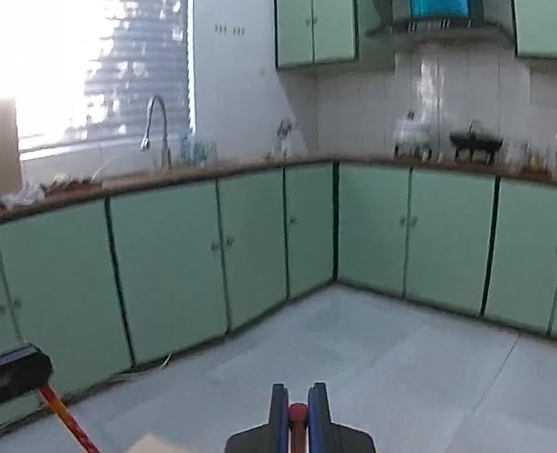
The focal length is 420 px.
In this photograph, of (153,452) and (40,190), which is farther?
(40,190)

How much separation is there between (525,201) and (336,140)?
156.4 centimetres

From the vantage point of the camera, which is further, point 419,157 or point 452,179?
point 419,157

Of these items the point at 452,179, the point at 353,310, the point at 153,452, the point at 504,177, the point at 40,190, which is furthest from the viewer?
the point at 353,310

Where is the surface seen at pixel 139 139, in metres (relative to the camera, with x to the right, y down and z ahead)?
(-0.711, -0.457, 2.057)

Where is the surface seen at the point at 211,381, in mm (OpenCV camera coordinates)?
(-270, 600, 1563)

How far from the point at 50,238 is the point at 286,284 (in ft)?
4.115

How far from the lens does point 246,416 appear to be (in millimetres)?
1338

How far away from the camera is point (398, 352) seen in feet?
5.612

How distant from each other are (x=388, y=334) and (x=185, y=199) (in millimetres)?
1102

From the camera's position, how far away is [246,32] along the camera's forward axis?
246.3cm

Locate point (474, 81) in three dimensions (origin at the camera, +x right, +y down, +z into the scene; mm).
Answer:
(1142, -900, 2218)

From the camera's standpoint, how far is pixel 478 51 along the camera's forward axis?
2.162 metres

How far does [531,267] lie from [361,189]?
1.003 metres

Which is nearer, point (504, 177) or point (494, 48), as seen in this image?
point (504, 177)

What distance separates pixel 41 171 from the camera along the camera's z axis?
1.706m

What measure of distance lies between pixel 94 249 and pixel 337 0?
193.6 centimetres

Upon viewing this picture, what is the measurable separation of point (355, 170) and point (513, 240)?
936 mm

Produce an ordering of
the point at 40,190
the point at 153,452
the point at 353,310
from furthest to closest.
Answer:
the point at 353,310, the point at 40,190, the point at 153,452

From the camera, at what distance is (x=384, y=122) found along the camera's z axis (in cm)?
269.6

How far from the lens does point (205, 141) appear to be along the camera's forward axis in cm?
235.7

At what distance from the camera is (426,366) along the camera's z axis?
1591mm

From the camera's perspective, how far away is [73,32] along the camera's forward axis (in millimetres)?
1700
